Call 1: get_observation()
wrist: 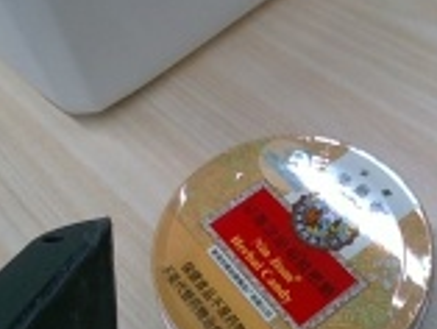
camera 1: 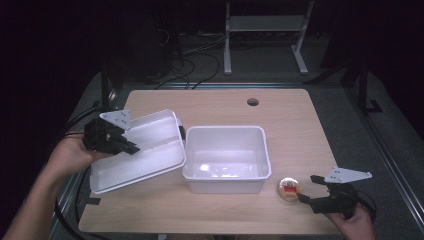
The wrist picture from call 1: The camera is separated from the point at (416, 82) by 8.2 in.
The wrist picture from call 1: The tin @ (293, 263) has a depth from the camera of 5.8 in.
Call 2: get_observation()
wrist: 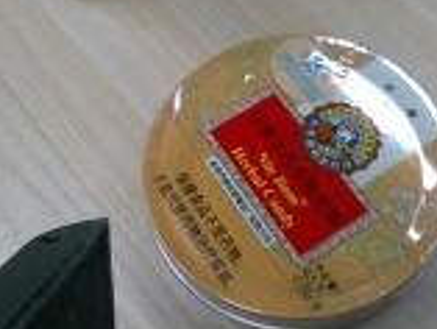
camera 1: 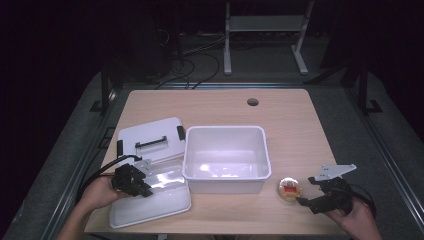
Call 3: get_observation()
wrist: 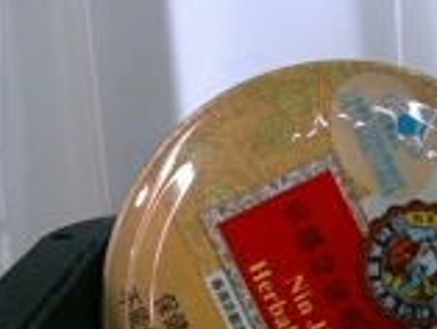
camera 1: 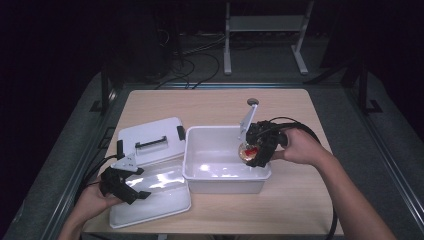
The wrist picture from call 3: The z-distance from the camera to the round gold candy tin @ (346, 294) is 3.1 in.
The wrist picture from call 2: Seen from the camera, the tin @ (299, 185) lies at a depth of 5.3 in.
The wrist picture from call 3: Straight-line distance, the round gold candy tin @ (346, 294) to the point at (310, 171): 0.7 in.
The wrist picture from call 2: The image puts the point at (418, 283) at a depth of 5.7 in.
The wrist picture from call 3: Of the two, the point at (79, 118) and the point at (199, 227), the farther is the point at (79, 118).
